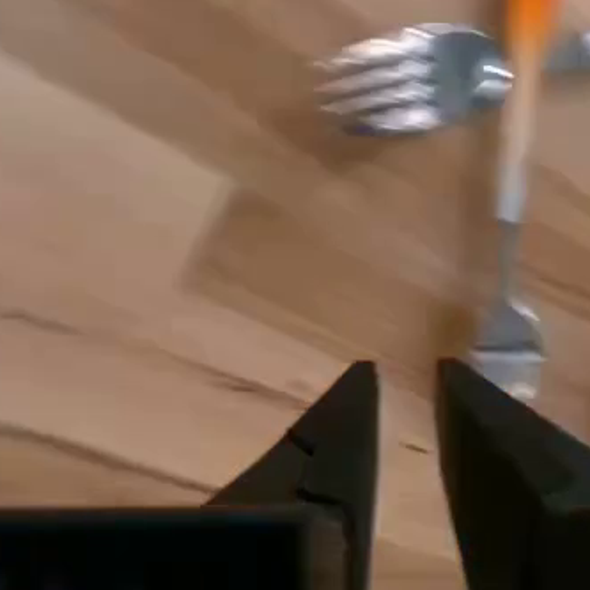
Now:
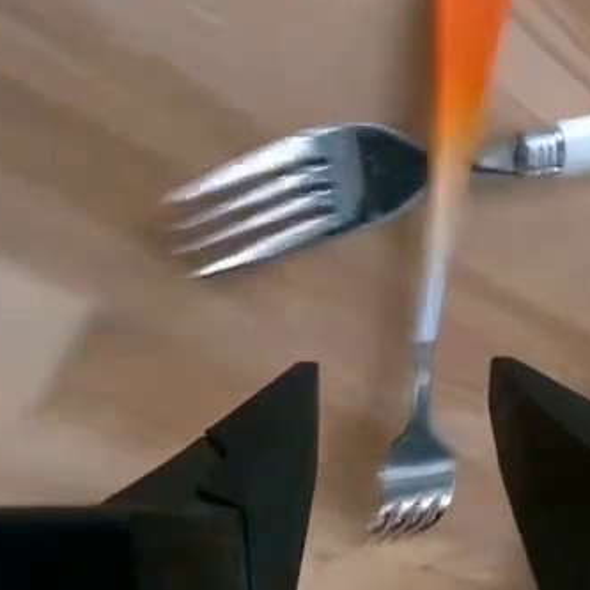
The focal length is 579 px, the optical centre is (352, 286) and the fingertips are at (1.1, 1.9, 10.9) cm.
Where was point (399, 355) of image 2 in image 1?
[484, 241]
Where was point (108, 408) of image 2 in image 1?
[243, 284]
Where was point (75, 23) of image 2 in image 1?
out of view
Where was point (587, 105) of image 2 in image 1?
out of view
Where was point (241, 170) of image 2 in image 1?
[372, 51]
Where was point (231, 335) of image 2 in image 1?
[346, 217]
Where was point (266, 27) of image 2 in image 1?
out of view
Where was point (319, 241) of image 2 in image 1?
[427, 127]
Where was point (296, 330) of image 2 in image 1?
[400, 214]
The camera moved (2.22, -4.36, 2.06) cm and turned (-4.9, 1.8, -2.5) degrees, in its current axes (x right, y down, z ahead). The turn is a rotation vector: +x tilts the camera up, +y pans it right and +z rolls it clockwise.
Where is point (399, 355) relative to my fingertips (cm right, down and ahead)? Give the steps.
Match in image 1: (484, 241)
Lens distortion: small
Corrected for the turn = (484, 241) rotated by (4.9, -1.8, 2.5) degrees = (469, 197)
Shift in y = 197 - 355 = -158 px
Pixels from centre = 197 - 286 = -89 px
Depth = (focal length · move down - pixels from centre · move ahead) / shift = (579 · (-4.36) - (-89) · 2.06) / (-158) = (-2524.44 - (-183.34)) / (-158) = -2341.1 / (-158) = 14.8 cm
Right of the camera = (x - centre x) · depth / focal length = (399 - 352) · 14.8 / 579 = 1.2 cm
Down from the camera = (y - centre y) · depth / focal length = (355 - 286) · 14.8 / 579 = 1.8 cm
From the fingertips = (right, down, depth) - fingertips = (1.2, 1.8, 14.8) - (1.1, 1.9, 10.9) = (0.1, -0.1, 3.9) cm
Would the fingertips close on that exact spot? no
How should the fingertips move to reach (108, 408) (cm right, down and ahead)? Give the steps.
Match in image 1: (243, 284)
Lens distortion: small
Corrected for the turn = (243, 284) rotated by (4.9, -1.8, 2.5) degrees = (225, 229)
Shift in y = 229 - 408 = -179 px
Pixels from centre = 229 - 286 = -57 px
Depth = (focal length · move down - pixels from centre · move ahead) / shift = (579 · (-4.36) - (-57) · 2.06) / (-179) = (-2524.44 - (-117.42)) / (-179) = -2407.02 / (-179) = 13.4 cm
Right of the camera = (x - centre x) · depth / focal length = (108 - 352) · 13.4 / 579 = -5.6 cm
Down from the camera = (y - centre y) · depth / focal length = (408 - 286) · 13.4 / 579 = 2.8 cm
From the fingertips = (right, down, depth) - fingertips = (-5.6, 2.8, 13.4) - (1.1, 1.9, 10.9) = (-6.7, 0.9, 2.5) cm
Would the fingertips close on that exact spot? no
